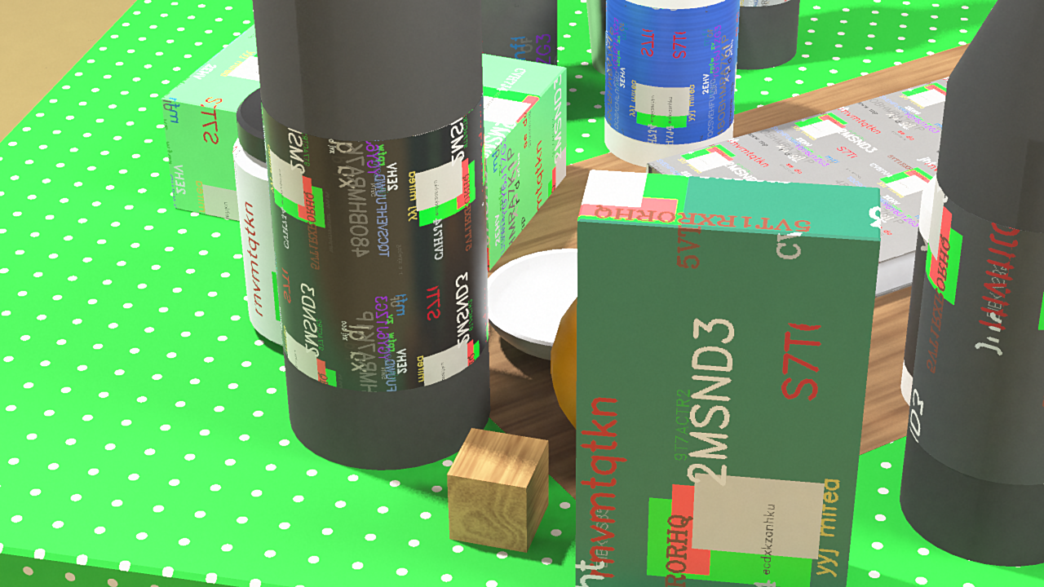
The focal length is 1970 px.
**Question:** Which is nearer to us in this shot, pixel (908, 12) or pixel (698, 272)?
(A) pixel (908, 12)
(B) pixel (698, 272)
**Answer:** B

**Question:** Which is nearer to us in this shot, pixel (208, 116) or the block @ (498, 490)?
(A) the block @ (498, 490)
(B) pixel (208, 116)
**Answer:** A

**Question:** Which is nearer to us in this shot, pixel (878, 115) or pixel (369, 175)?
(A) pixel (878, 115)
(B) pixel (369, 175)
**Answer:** B

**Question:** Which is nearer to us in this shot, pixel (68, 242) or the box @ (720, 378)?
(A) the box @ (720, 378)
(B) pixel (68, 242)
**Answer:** A

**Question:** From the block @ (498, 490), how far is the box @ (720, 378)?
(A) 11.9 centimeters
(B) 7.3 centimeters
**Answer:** A

